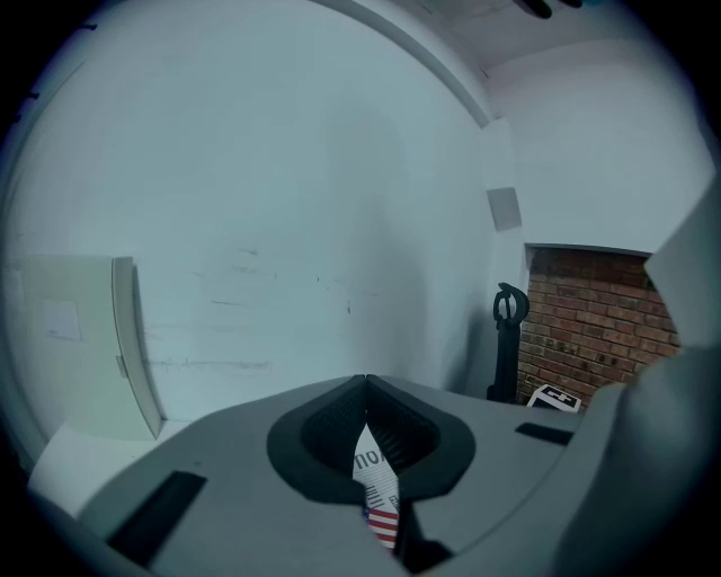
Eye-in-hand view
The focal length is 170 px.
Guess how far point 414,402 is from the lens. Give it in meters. 0.071 m
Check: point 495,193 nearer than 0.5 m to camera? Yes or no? no
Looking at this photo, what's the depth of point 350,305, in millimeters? 374 mm
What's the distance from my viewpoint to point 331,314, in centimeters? 35.2 cm
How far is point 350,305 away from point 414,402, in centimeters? 30.7 cm
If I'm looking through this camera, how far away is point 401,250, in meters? 0.435 m
